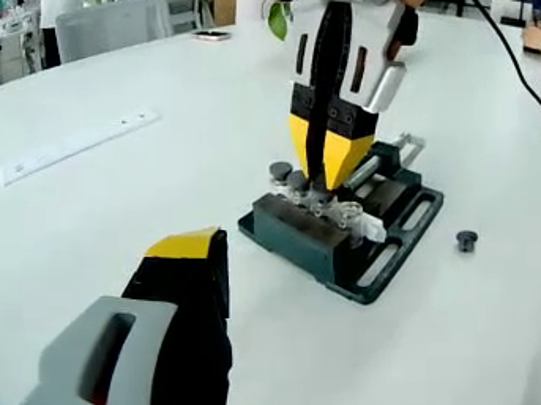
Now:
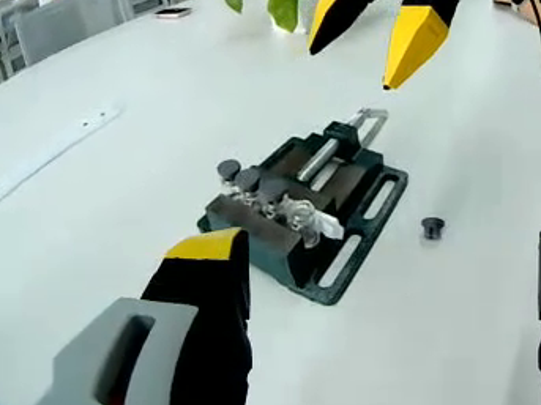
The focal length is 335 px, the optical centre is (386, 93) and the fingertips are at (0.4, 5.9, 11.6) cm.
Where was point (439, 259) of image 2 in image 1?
[471, 269]
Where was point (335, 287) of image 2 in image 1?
[372, 288]
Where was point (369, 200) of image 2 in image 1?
[408, 215]
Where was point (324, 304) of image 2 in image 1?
[361, 303]
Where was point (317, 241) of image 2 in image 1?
[360, 243]
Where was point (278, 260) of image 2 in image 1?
[321, 257]
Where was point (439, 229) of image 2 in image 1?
[473, 242]
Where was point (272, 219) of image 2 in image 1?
[319, 217]
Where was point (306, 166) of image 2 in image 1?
[351, 177]
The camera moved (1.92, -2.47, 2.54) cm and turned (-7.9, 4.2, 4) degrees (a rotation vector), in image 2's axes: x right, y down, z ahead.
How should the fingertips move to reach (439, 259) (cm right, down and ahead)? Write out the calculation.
In image 1: (471, 269)
Lens distortion: too large to triangulate
Depth ≈ 23.7 cm
Right of the camera ≈ 4.1 cm
Down from the camera ≈ 13.1 cm
Offset = (right, down, depth) − fingertips = (4.1, 13.1, 23.7) − (0.4, 5.9, 11.6) = (3.7, 7.2, 12.1) cm
Would the fingertips close on that exact spot? no
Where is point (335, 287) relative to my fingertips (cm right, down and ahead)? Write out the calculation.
In image 1: (372, 288)
Lens distortion: large, but it has little effect on this depth
With the camera's turn undone = (372, 288) rotated by (7.9, -4.2, -4) degrees = (360, 232)
Shift in y = 232 − 287 = -55 px
Pixels from centre = 232 − 93 = 139 px
Depth = (focal length × move down − pixels from centre × move ahead) ÷ shift = (335 × (-2.47) − 139 × 2.54) ÷ (-55) = (-827.45 − 353.06) ÷ (-55) = -1180.51 ÷ (-55) = 21.5 cm
Right of the camera ≈ -3.8 cm
Down from the camera ≈ 14.4 cm
Offset = (right, down, depth) − fingertips = (-3.8, 14.4, 21.5) − (0.4, 5.9, 11.6) = (-4.2, 8.5, 9.9) cm
Would the fingertips close on that exact spot? no
